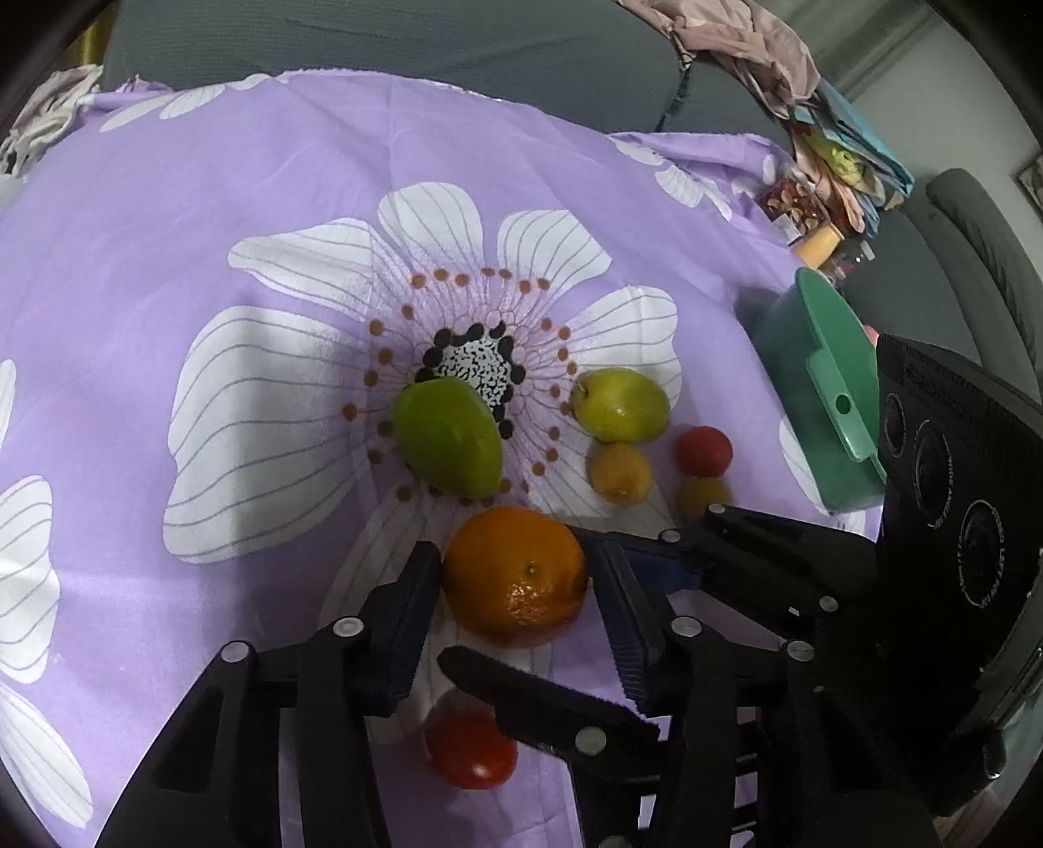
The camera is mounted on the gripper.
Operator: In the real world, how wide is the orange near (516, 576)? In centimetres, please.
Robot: 4.1
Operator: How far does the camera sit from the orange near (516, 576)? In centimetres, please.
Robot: 10.1
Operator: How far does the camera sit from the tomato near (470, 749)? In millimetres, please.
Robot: 93
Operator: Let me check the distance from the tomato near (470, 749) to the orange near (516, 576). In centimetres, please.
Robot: 5.8
